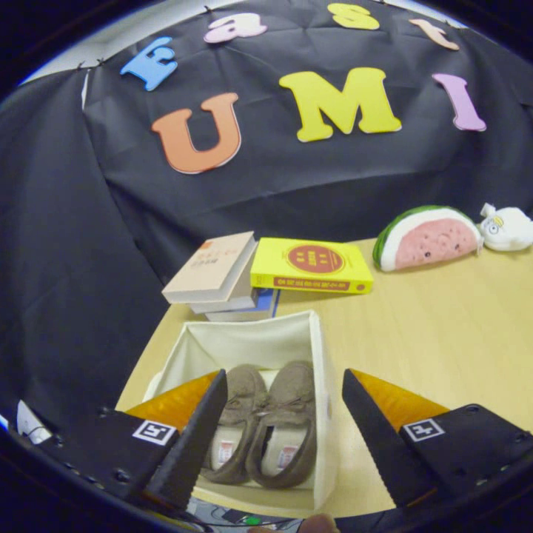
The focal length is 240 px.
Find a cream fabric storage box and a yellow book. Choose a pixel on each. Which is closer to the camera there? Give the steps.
Cream fabric storage box: pixel (321, 348), depth ~ 23.3 cm
Yellow book: pixel (312, 265), depth ~ 51.4 cm
Depths: 23.3 < 51.4
Answer: cream fabric storage box
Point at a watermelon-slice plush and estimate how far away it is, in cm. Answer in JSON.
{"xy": [428, 238], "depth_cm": 48.6}
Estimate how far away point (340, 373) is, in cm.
34.6
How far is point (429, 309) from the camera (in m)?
0.410
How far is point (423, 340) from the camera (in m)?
0.354
